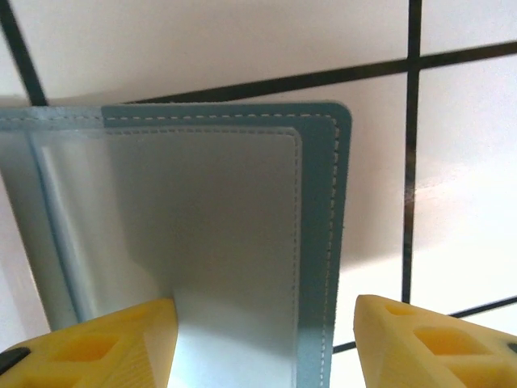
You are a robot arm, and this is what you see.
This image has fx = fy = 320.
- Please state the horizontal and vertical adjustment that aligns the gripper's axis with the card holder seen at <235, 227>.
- Left by 0.8 cm, up by 2.5 cm.
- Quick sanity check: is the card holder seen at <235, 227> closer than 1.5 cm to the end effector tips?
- No.
